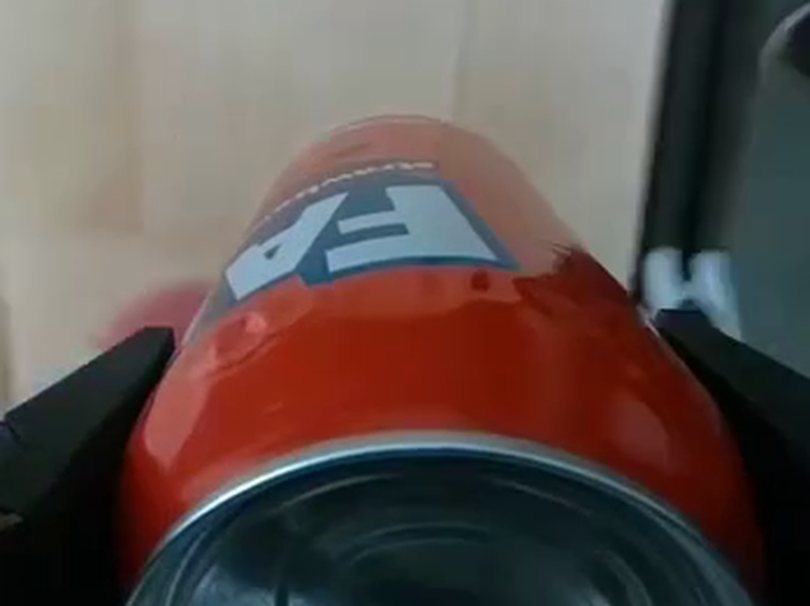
Right now, the red can @ (x=432, y=365) is 54 millimetres from the gripper tips.
